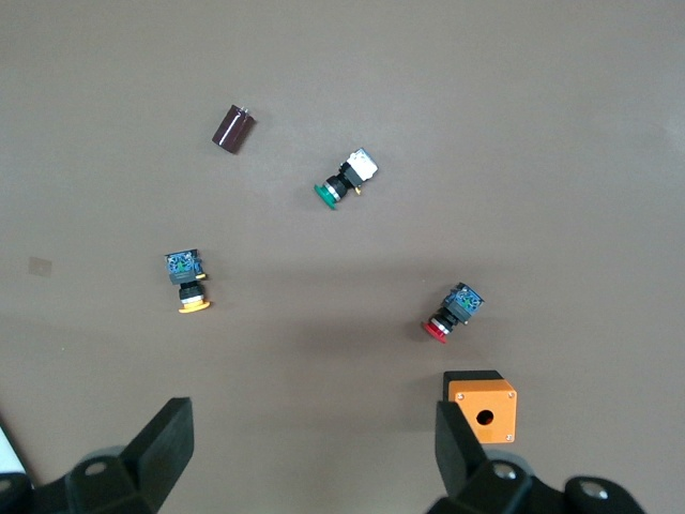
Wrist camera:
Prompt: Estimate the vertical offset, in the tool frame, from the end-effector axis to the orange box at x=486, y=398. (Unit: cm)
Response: Go 15.3cm down.

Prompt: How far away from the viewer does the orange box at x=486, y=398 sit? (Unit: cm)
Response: Somewhere near 51.1cm.

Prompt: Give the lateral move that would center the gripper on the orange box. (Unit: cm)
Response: 18.9cm right to line up with the orange box.

